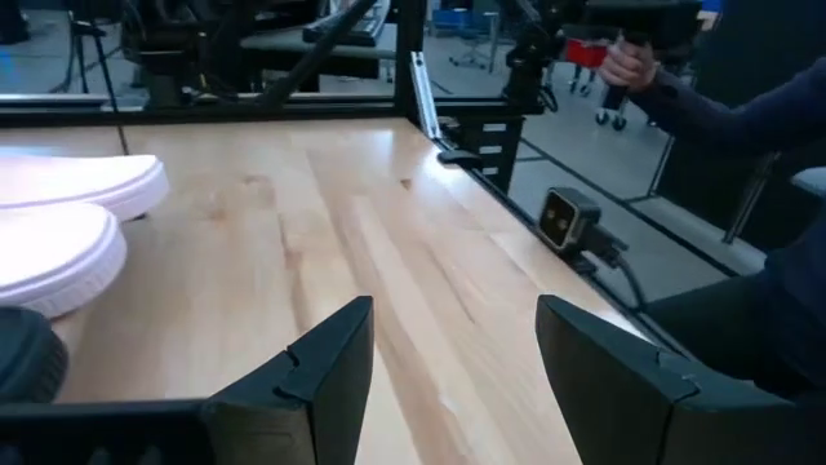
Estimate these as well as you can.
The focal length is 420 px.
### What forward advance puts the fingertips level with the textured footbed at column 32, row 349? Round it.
0.04 m

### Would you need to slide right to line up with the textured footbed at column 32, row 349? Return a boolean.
false

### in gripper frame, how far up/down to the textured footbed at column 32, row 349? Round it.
down 0.04 m

